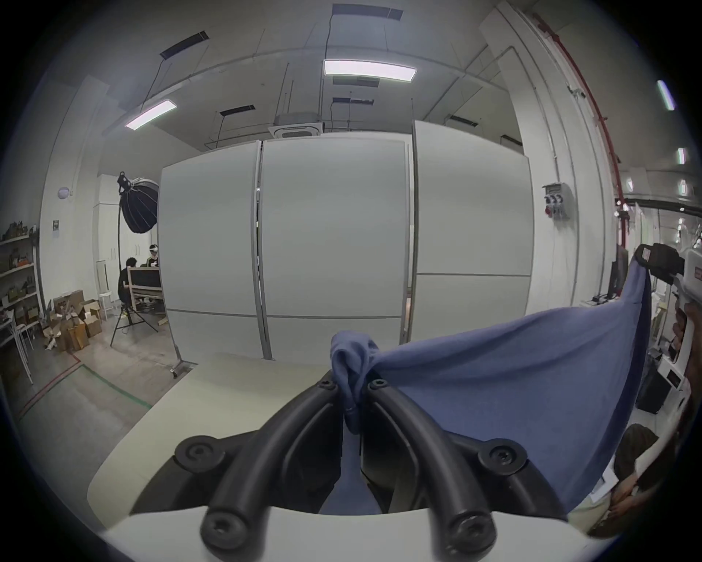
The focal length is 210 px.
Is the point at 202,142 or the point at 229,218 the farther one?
the point at 202,142

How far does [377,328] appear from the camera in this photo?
1408mm

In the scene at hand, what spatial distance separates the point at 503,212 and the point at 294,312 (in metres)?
1.743

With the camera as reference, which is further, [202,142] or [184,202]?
[202,142]

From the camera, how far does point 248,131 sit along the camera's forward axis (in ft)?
17.997

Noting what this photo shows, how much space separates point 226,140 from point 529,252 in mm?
8767

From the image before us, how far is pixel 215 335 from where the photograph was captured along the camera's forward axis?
1362 mm

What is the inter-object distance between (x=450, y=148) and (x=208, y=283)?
2.002 metres

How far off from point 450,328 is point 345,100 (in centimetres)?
660.6

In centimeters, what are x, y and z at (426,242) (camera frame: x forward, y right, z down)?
(129.7, 49.9, -26.4)

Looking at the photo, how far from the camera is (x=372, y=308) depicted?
137.9cm

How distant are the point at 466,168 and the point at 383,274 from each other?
1006 millimetres

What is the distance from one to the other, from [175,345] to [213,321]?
60.5 cm

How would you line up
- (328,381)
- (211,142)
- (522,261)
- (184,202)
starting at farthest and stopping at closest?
(211,142) → (522,261) → (184,202) → (328,381)

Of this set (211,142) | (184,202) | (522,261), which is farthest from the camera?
(211,142)

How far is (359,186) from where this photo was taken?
4.022ft

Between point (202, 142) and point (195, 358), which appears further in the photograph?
point (202, 142)

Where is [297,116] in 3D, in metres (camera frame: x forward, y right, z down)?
(3.107, -1.040, -3.197)

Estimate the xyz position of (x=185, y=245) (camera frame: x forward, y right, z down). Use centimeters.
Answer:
(121.8, -124.3, -27.5)

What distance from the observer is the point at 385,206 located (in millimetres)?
1258

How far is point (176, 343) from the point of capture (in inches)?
53.90

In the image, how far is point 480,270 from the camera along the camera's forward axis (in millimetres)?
1355

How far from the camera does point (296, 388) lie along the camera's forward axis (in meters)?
0.822
